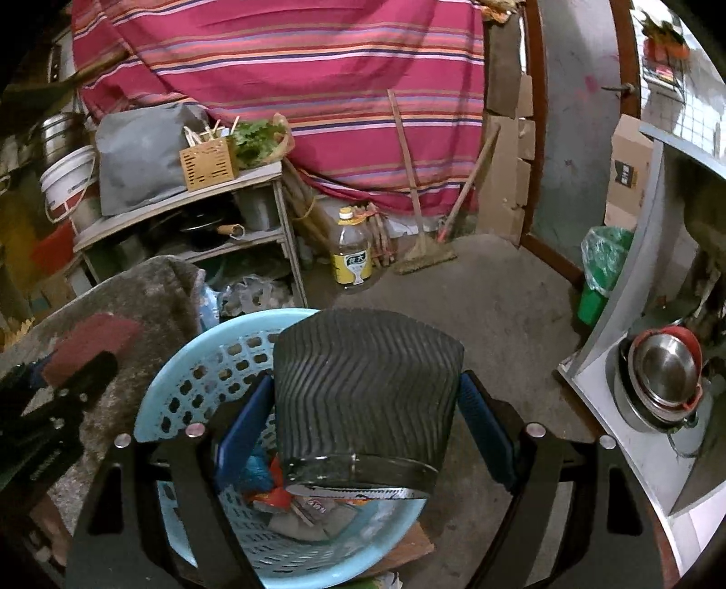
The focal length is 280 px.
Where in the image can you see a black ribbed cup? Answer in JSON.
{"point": [368, 390]}
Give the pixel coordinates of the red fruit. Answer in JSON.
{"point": null}
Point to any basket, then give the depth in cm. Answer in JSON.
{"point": [191, 376], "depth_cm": 23.3}
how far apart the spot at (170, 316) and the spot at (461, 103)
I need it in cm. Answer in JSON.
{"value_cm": 139.0}
